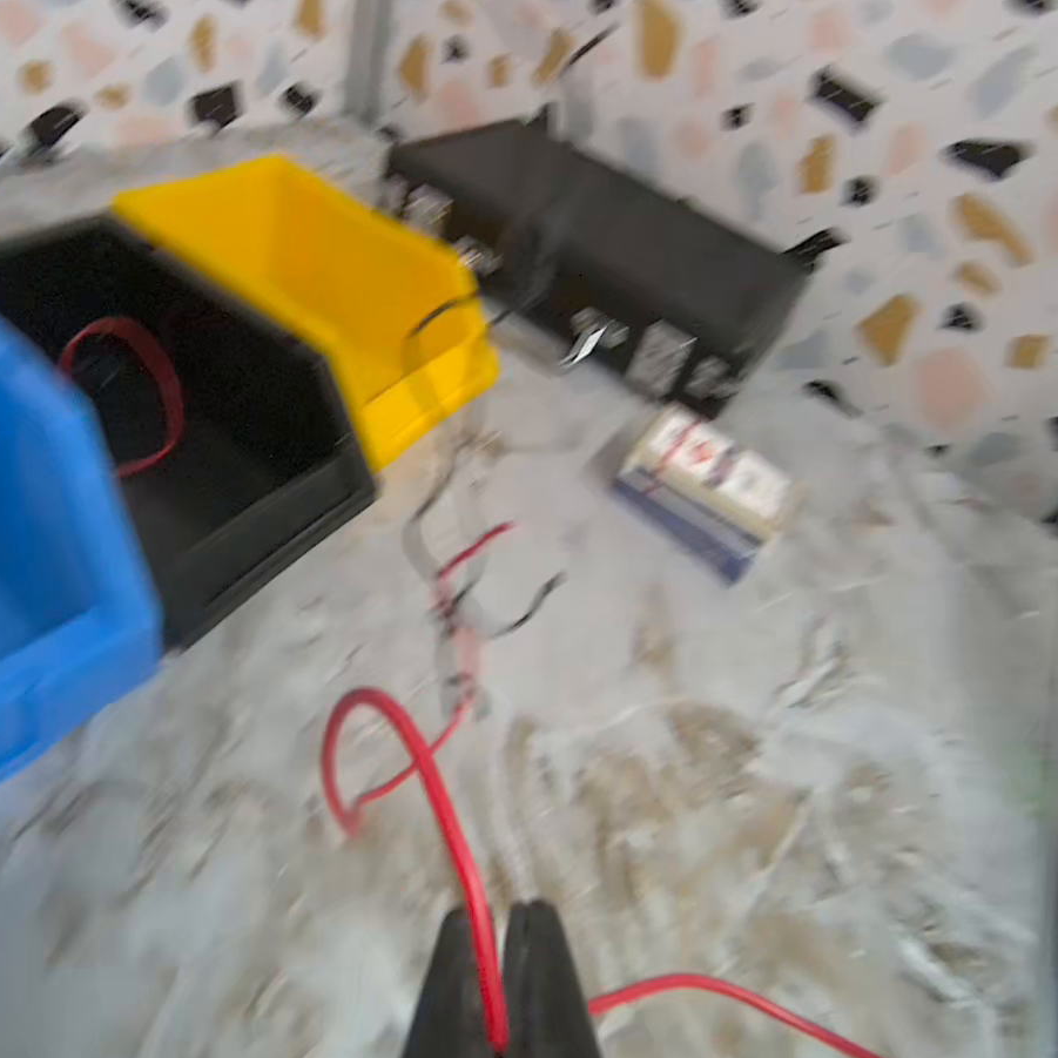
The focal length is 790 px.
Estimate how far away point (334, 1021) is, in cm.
23.4
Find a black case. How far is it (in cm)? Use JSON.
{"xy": [689, 289], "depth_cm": 50.7}
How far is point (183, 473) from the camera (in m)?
0.36
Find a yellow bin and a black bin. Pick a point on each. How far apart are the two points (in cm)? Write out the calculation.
Yellow bin: pixel (344, 275), depth ≈ 47.6 cm
Black bin: pixel (258, 417), depth ≈ 38.0 cm
Gap in the image plane ≈ 9.2 cm
Depth gap = 47.6 - 38.0 = 9.6 cm
Total distance = √(gap in the image plane² + depth gap²) = √(9.2² + 9.6²) = 13.3 cm
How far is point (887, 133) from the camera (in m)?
0.59
